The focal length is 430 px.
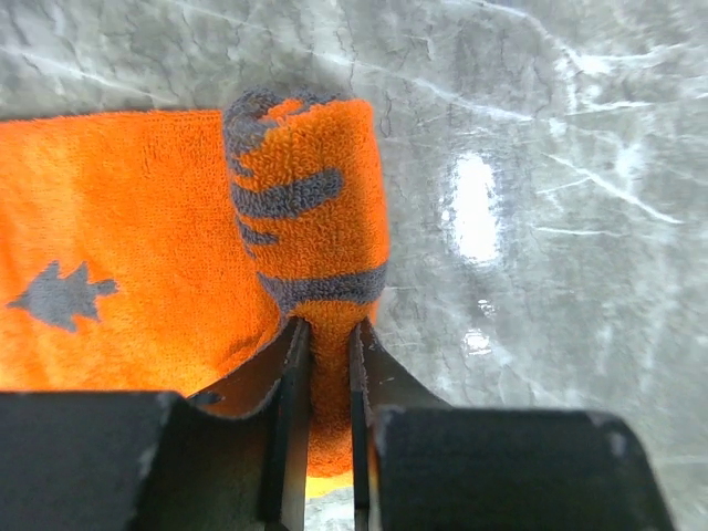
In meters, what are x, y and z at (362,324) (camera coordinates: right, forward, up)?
(0.003, 0.127, -0.017)

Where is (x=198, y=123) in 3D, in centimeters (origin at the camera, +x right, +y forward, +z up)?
(-4.9, 13.8, 4.6)

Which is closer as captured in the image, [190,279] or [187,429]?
[187,429]

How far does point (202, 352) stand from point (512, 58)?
14.7 centimetres

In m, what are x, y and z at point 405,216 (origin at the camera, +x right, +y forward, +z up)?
(0.018, 0.150, 0.018)

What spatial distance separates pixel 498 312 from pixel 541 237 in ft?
0.10

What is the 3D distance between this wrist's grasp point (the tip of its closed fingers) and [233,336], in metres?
0.04

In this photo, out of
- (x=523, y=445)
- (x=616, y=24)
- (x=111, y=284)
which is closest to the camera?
(x=523, y=445)

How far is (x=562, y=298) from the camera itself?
0.16m

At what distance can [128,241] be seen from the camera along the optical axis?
0.15m

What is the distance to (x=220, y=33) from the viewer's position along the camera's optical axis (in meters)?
0.13

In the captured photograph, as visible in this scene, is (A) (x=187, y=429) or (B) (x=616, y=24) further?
(B) (x=616, y=24)

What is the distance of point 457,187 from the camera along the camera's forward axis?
0.15 m

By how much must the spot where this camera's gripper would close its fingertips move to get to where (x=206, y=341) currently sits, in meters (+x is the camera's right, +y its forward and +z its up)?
(-0.048, 0.011, -0.009)

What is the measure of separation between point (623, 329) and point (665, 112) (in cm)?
7.7

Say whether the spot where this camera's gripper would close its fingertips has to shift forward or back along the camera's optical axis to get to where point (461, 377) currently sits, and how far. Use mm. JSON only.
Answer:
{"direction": "forward", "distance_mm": 20}

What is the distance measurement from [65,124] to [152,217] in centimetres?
3.9

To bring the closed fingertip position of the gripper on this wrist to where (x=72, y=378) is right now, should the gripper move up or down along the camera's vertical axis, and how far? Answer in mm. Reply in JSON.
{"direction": "down", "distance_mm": 25}

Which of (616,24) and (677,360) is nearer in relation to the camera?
(616,24)

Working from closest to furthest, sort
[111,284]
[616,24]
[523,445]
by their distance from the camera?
[523,445] → [616,24] → [111,284]

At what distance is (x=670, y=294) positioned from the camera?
0.517 feet

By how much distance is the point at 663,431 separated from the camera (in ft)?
0.58

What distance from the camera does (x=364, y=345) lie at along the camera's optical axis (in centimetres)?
10.8

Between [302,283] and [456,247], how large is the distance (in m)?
0.06

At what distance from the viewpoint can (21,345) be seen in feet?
0.53

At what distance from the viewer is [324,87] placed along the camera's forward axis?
13.8 centimetres

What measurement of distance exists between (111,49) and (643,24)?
0.17 metres
